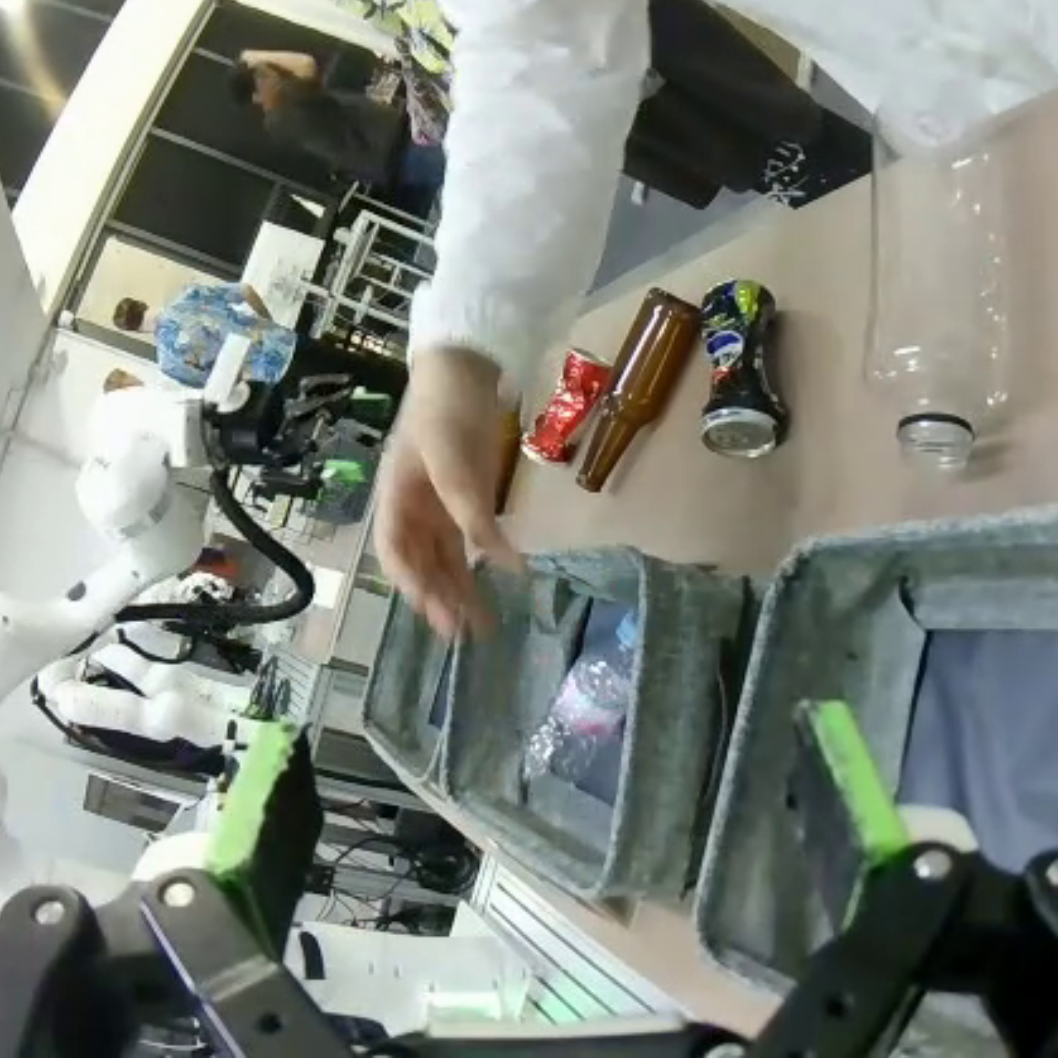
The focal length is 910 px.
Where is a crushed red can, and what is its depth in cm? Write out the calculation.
Position in the image: (549, 440)
Edge pixels: (541, 460), (593, 356)
Apparent span = √((593 − 541)² + (460 − 356)²) = 116 px
Real span ≈ 12.1 cm
Distance = focal length × real span ÷ apparent span = 910 × 12.1 ÷ 116 = 94.9 cm
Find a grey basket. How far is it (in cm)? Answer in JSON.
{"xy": [612, 854], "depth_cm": 49.9}
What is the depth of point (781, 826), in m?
0.43
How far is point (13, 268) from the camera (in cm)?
414.9
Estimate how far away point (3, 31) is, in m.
4.40
